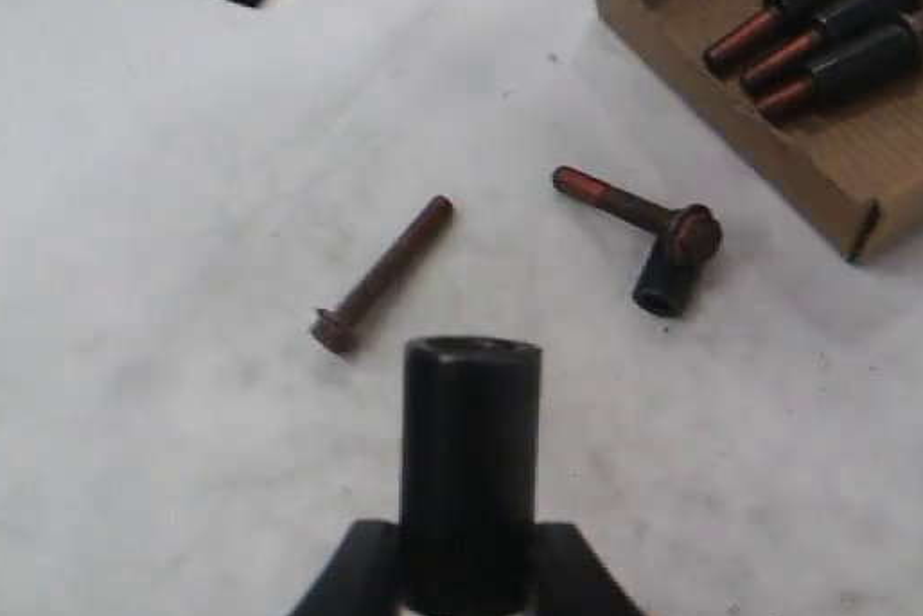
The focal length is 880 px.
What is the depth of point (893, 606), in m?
0.27
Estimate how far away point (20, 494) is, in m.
0.36
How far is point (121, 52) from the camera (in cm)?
44.8
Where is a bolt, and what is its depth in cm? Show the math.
Position in the image: (333, 327)
Opposite edges: (323, 346), (431, 200)
Apparent span = sqrt((431 - 323)**2 + (346 - 200)**2) = 182 px
Real span ~ 7.5 cm
Distance = focal length * real span / apparent span = 880 * 7.5 / 182 = 36.3 cm
